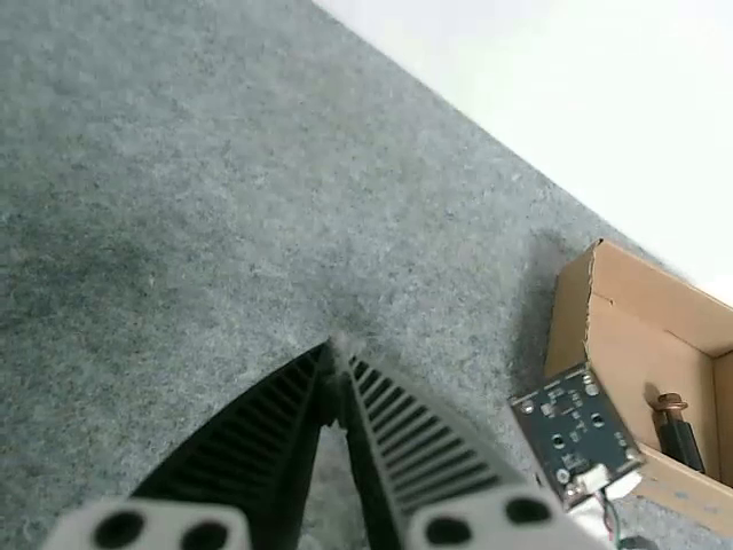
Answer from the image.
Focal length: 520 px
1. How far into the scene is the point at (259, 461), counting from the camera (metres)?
0.090 m
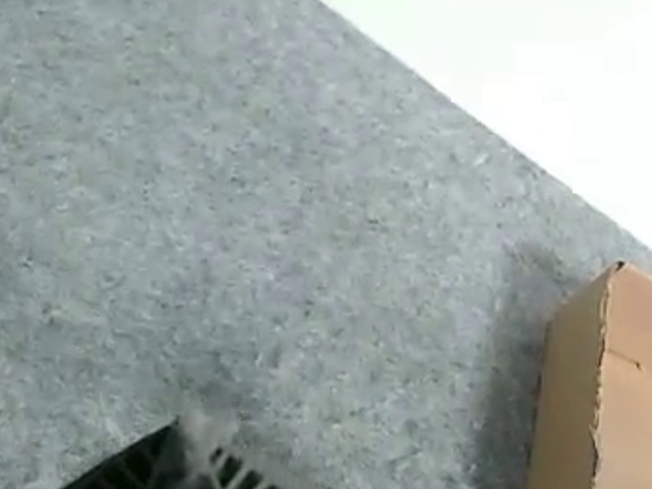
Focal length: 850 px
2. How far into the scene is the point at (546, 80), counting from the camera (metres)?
0.474 m
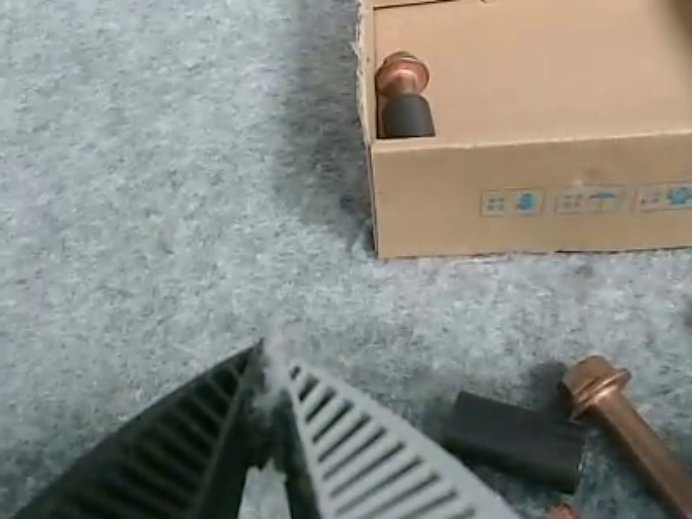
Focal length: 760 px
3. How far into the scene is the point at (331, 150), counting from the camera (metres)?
0.287 m
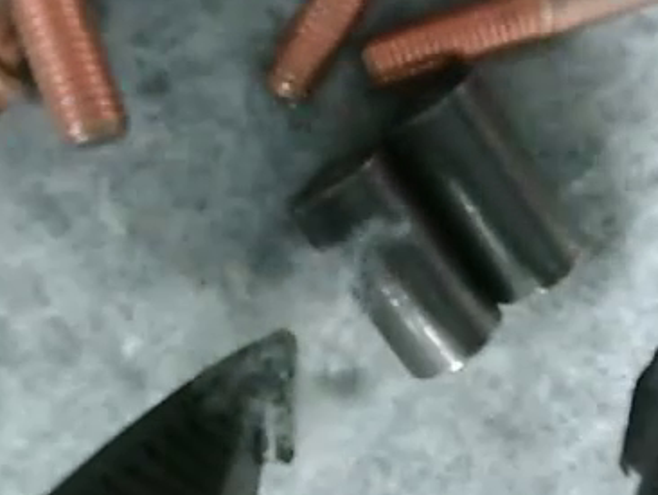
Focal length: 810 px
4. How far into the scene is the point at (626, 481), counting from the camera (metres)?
0.146 m
